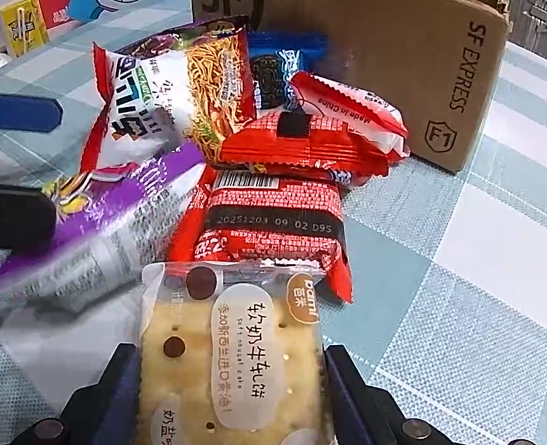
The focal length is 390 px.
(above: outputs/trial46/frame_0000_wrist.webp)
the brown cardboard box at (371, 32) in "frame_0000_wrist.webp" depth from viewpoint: 8.5 inches
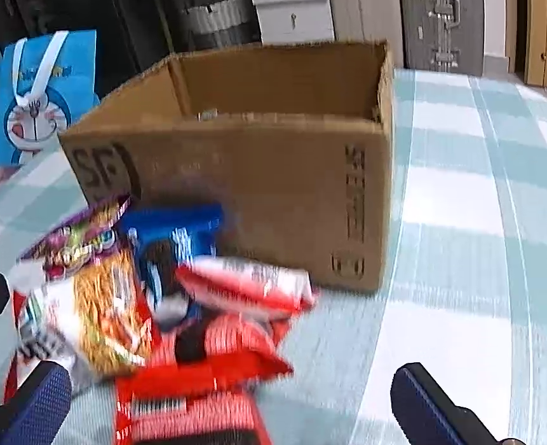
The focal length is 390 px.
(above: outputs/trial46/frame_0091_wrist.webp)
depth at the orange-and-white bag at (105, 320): 7.9 inches
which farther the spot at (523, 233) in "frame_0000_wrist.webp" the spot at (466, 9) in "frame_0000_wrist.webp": The spot at (523, 233) in "frame_0000_wrist.webp"
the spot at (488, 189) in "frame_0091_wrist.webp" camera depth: 12.6 inches
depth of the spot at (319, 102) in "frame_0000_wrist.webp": 8.3 inches
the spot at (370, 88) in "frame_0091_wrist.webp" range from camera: 12.6 inches
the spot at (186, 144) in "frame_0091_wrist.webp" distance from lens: 8.5 inches
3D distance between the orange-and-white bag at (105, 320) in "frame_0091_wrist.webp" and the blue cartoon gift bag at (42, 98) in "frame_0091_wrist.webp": 26.3 inches
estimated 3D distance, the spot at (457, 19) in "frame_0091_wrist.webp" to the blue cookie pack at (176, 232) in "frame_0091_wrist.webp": 72.1 inches
